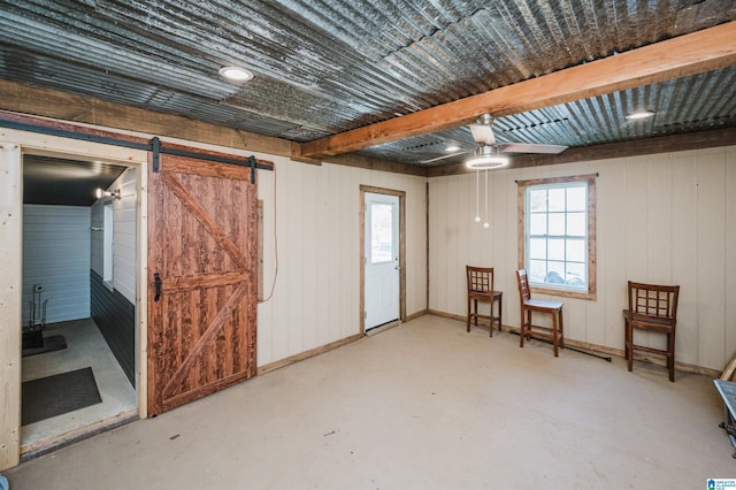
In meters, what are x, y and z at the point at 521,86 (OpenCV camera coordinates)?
(1.05, -1.08, 2.34)

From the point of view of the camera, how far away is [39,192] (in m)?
5.13

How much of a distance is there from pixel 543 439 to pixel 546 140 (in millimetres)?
3235

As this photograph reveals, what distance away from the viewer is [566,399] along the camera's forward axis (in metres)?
3.20

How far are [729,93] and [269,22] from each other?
3453 mm

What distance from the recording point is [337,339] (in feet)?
15.2

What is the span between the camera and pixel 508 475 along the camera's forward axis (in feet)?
7.29

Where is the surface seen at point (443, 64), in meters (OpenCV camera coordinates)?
(0.47, -1.12, 2.14)

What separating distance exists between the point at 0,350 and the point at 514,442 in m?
3.66

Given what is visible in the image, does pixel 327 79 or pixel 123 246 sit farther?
pixel 123 246

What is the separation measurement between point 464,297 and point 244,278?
3707 millimetres

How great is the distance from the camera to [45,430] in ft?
8.67

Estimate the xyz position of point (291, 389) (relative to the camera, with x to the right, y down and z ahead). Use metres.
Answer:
(-0.76, 1.44, 3.42)

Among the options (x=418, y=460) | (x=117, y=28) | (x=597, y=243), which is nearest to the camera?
(x=117, y=28)

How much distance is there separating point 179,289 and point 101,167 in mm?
1738

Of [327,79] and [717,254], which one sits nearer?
[327,79]

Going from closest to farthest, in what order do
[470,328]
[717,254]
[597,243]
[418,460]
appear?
[418,460] < [717,254] < [597,243] < [470,328]

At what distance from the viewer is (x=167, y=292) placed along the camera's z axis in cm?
303

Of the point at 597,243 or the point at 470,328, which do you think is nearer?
the point at 597,243

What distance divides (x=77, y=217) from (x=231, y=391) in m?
5.14

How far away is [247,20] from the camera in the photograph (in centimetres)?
169

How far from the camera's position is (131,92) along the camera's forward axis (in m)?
2.55

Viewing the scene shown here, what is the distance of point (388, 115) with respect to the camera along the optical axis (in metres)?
3.06
